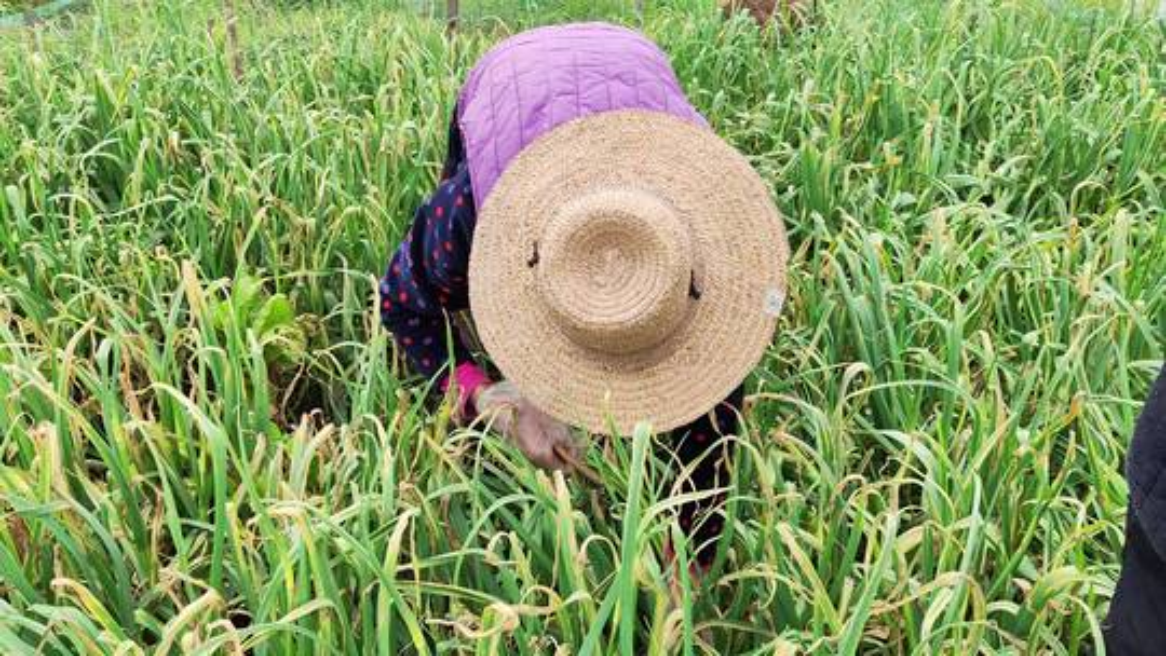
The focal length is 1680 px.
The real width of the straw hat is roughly 0.44 m.
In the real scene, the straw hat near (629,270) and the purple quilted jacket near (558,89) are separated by 0.48 m, point to point.
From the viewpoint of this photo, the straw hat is 2.25 m away.
